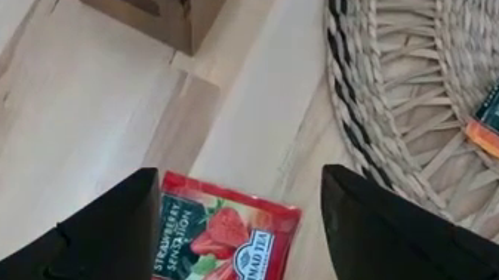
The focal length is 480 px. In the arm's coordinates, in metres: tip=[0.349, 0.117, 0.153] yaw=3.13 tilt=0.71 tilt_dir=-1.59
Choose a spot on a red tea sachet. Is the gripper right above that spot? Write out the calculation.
Red tea sachet: pixel (225, 270)
Spot straight below the gripper: (218, 246)
Gap right in the image: about 0.003 m
Gap up in the image: about -0.011 m
Image right, in the arm's axes = (cos(yaw), sin(yaw)) = (cos(3.13), sin(3.13)) = (-1.000, 0.012)
Image up, in the arm's axes = (-sin(yaw), cos(yaw)) = (-0.012, -1.000)
Move = gap right * image right + gap up * image up = 0.003 * (-1.000, 0.012) + (-0.011) * (-0.012, -1.000) = (-0.003, 0.011) m
Goal = tip + move = (0.349, 0.117) + (-0.003, 0.011) = (0.346, 0.128) m
Length of the move = sqrt((-0.003)^2 + 0.011^2) = 0.011 m
Lined up (within 0.02 m)? 0.011 < 0.02, so yes
